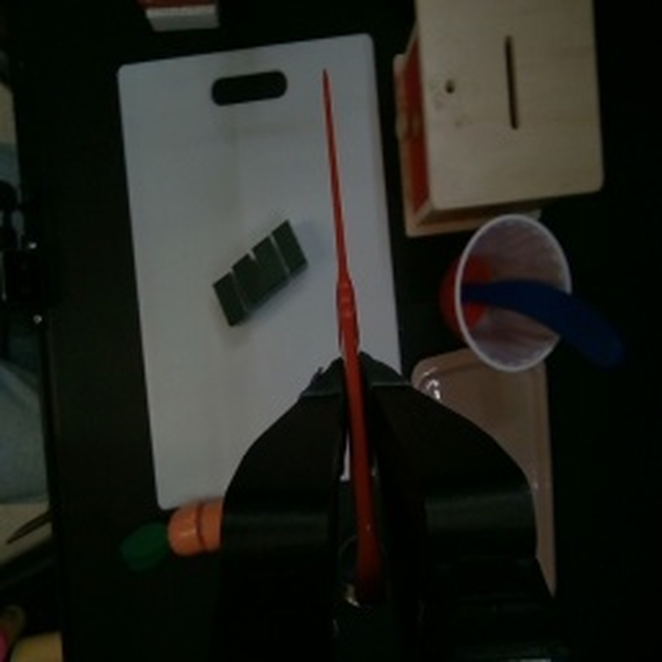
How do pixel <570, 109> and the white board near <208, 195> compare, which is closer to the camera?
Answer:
pixel <570, 109>
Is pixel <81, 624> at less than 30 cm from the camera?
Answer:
No
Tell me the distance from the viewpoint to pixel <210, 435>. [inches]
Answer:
17.1
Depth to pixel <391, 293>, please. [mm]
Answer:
441
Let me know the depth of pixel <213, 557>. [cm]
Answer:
43.5
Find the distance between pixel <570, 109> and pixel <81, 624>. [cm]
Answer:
61.5
